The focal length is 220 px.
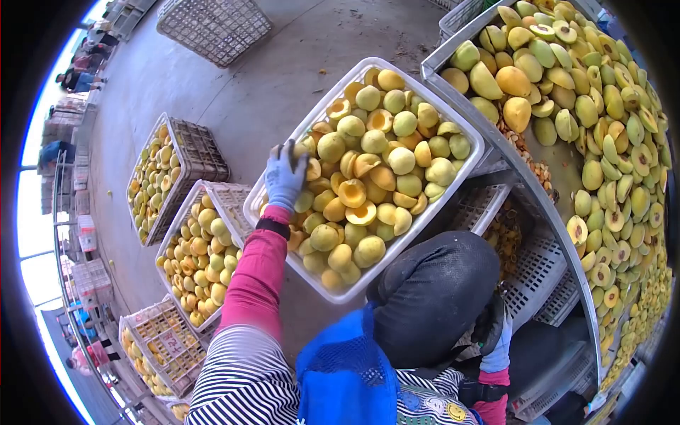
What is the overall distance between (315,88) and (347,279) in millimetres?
689

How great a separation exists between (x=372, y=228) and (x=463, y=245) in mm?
249

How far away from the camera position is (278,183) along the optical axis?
419 millimetres

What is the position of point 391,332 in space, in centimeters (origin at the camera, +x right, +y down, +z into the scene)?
(6.7, 18.5, 31.5)

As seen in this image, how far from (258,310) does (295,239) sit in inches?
9.34

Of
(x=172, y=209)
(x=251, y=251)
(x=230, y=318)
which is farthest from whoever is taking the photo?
(x=172, y=209)

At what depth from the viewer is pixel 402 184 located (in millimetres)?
454

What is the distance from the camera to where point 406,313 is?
0.30 metres

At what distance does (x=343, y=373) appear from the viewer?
197mm

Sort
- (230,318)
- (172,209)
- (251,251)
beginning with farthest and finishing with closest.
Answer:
1. (172,209)
2. (251,251)
3. (230,318)

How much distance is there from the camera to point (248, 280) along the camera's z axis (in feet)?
1.00

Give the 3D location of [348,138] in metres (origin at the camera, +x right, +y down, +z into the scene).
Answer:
(-0.003, -0.176, 0.458)

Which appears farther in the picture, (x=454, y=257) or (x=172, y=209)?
(x=172, y=209)

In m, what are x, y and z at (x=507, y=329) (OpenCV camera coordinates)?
(0.288, 0.203, 0.281)

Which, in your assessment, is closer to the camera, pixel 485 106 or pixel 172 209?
pixel 485 106

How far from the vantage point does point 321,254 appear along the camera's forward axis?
497mm

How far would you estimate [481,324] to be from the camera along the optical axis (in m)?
0.33

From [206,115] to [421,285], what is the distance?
1136mm

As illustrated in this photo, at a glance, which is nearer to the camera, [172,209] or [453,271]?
[453,271]

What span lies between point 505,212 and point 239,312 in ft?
2.71

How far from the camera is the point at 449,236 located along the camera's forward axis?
1.014 feet

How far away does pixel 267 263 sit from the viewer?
13.40 inches

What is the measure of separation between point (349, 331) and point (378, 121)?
0.43m
